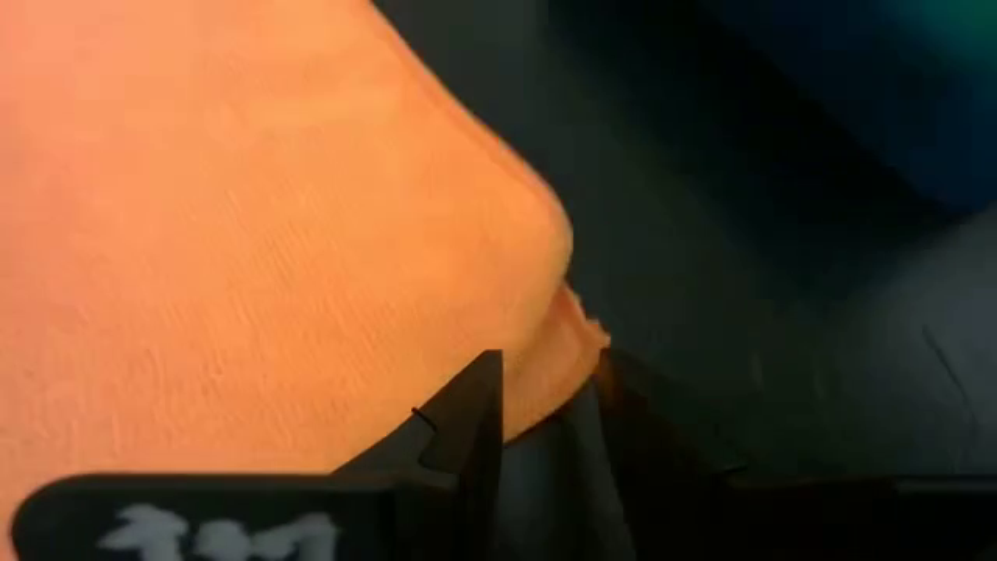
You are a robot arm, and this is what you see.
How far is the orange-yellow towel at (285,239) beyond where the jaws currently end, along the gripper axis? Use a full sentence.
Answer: Depth-wise, along the approach, the orange-yellow towel lies in front of the fingers by 3.8cm.
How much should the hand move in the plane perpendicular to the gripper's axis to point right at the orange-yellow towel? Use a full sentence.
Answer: To face the orange-yellow towel head-on, the hand should translate 7.0cm left and 1.8cm up.
